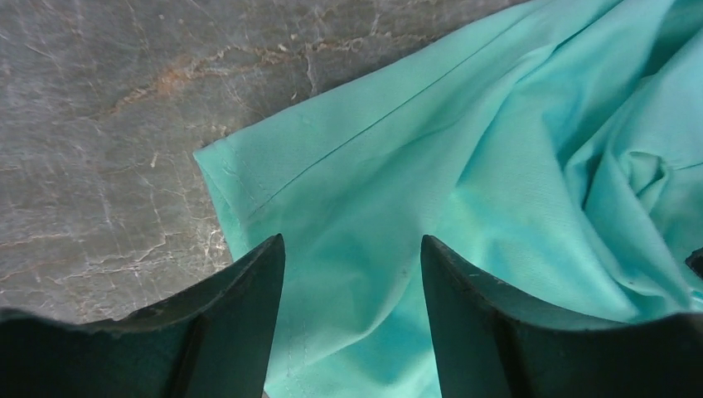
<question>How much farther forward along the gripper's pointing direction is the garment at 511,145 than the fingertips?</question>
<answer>about 46 mm</answer>
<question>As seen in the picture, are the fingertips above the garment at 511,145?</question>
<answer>no</answer>
